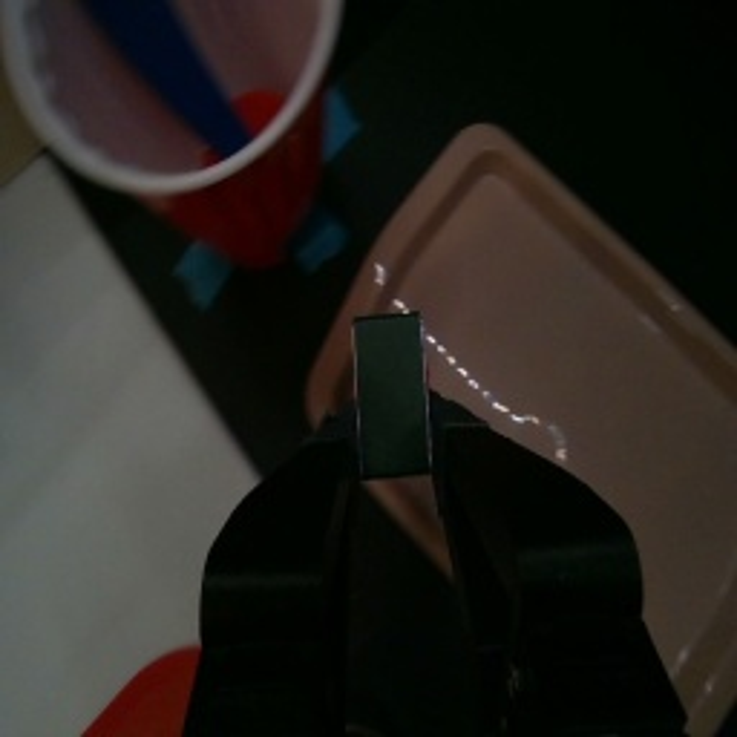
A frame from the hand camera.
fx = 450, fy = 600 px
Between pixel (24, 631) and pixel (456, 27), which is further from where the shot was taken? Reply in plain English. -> My answer is pixel (456, 27).
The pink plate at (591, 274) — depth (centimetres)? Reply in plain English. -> It's roughly 23.5 centimeters from the lens.
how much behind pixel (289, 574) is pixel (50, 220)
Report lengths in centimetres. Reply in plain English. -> That's about 16.0 centimeters.
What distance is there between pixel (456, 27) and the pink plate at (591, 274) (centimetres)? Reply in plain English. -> It's about 12.8 centimeters.
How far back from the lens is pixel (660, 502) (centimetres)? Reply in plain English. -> It's roughly 22.5 centimeters from the lens.
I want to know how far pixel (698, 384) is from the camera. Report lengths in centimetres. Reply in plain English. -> Somewhere near 23.1 centimeters.
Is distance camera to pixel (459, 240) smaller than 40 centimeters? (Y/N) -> Y
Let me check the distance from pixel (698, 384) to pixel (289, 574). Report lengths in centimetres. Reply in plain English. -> 24.3 centimeters or so.
